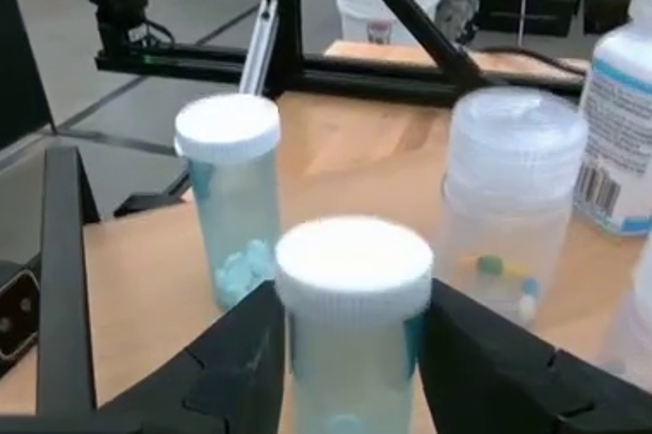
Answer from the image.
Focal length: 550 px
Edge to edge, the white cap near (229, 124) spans 25 mm.
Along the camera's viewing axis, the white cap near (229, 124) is 134 mm out.
